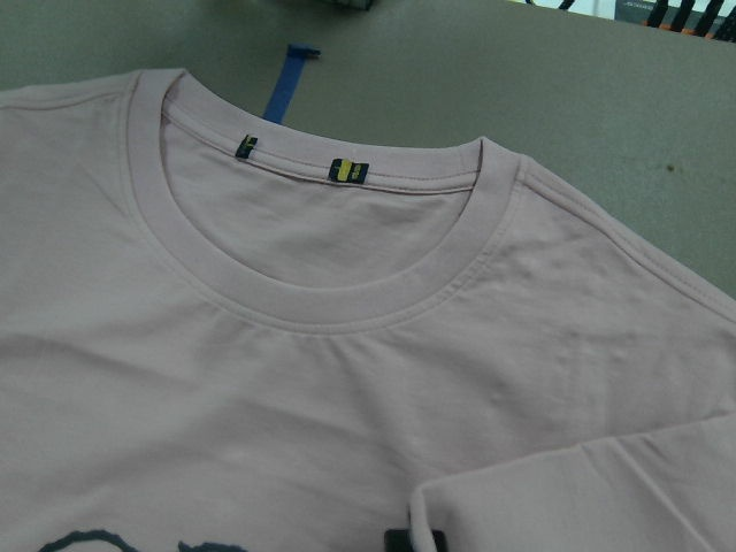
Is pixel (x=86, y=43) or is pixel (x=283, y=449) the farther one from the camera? pixel (x=86, y=43)
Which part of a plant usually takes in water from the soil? The roots usually take in water from the soil.
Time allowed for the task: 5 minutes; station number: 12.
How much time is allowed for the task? The time allowed for the task is 5 minutes.
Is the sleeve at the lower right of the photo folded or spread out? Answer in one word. Folded
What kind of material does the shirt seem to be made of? The shirt seems to be made of a soft knit fabric, such as cotton.
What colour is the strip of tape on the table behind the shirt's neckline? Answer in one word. Blue
